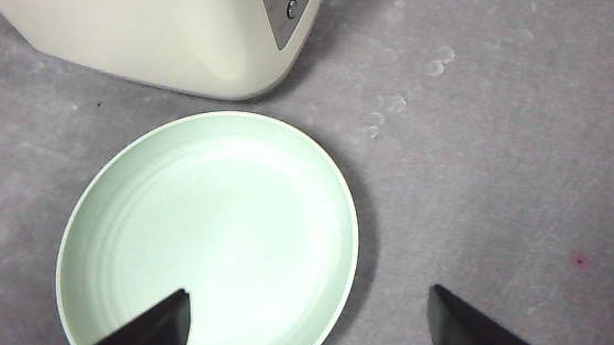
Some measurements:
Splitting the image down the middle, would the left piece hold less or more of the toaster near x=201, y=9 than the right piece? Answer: More.
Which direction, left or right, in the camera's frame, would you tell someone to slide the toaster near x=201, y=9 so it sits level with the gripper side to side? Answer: Right.
